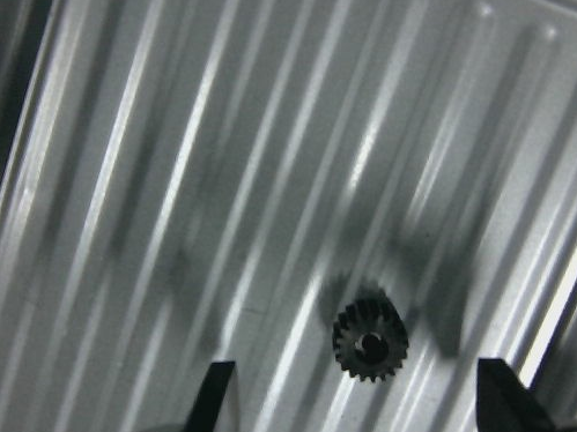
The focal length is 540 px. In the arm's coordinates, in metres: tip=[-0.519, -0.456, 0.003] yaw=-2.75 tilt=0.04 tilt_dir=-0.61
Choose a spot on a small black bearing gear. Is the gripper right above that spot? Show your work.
Small black bearing gear: pixel (368, 337)
Spot straight below the gripper: (354, 375)
Gap right in the picture ~ 0.004 m
Gap up in the picture ~ 0.016 m
Picture right, in the arm's axes = (cos(yaw), sin(yaw)) = (cos(-2.75), sin(-2.75)) = (-0.924, -0.382)
Picture up, in the arm's axes = (-sin(yaw), cos(yaw)) = (0.382, -0.924)
Move = gap right * picture right + gap up * picture up = 0.004 * (-0.924, -0.382) + 0.016 * (0.382, -0.924) = (0.002, -0.016) m
Target = tip + move = (-0.519, -0.456) + (0.002, -0.016) = (-0.517, -0.472) m
Distance to move = sqrt(0.002**2 + (-0.016)**2) = 0.016 m
Lined up (within 0.02 m)? 0.016 < 0.02, so yes
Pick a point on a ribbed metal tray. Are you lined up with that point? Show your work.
Ribbed metal tray: pixel (427, 106)
Spot straight below the gripper: (354, 375)
Gap right in the picture ~ 0.022 m
Gap up in the picture ~ 0.082 m
Picture right, in the arm's axes = (cos(yaw), sin(yaw)) = (cos(-2.75), sin(-2.75)) = (-0.924, -0.382)
Picture up, in the arm's axes = (-sin(yaw), cos(yaw)) = (0.382, -0.924)
Move = gap right * picture right + gap up * picture up = 0.022 * (-0.924, -0.382) + 0.082 * (0.382, -0.924) = (0.011, -0.084) m
Target = tip + move = (-0.519, -0.456) + (0.011, -0.084) = (-0.508, -0.540) m
Distance to move = sqrt(0.011**2 + (-0.084)**2) = 0.085 m
Lined up (within 0.02 m)? 0.085 >= 0.02, so no
